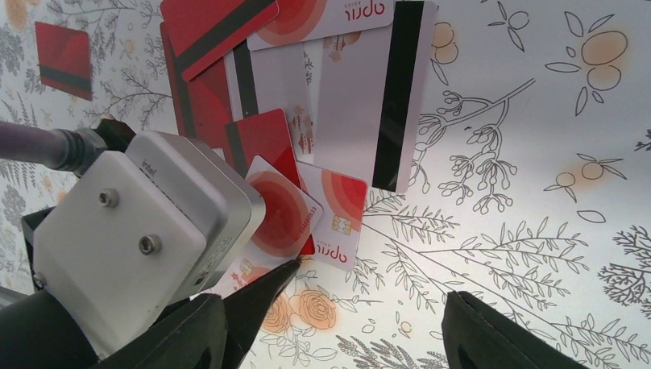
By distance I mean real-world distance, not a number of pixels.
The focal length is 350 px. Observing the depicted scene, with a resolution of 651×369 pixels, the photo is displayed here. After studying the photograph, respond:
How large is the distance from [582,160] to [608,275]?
47mm

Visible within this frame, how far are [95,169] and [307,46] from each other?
0.388 feet

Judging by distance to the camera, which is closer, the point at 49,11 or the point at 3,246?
the point at 49,11

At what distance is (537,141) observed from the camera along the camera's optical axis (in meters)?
0.135

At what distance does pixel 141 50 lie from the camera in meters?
0.246

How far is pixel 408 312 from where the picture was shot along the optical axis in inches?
7.04

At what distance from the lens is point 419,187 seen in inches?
6.42

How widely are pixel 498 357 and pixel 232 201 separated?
0.075 metres

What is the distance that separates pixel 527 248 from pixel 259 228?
0.149 metres

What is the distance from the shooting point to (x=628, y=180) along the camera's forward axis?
0.122 meters

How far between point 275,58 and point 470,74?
10.3cm

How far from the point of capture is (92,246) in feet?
0.335

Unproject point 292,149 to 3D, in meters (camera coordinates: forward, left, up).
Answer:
(0.195, 0.018, 0.020)

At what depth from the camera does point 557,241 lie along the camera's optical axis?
138 millimetres

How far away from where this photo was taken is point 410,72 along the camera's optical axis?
154 millimetres

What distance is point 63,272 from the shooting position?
0.366 feet

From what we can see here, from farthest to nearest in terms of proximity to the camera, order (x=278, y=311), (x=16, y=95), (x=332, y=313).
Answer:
(x=16, y=95)
(x=278, y=311)
(x=332, y=313)

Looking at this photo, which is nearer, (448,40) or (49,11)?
(448,40)

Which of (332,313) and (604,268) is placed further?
(332,313)

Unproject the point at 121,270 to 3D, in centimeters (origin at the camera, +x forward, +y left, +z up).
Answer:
(10.0, 5.9, -2.5)

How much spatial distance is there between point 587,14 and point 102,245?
6.94 inches

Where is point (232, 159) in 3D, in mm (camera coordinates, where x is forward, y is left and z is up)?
(220, 59, 16)

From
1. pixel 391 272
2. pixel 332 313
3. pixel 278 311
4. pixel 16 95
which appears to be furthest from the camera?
pixel 16 95
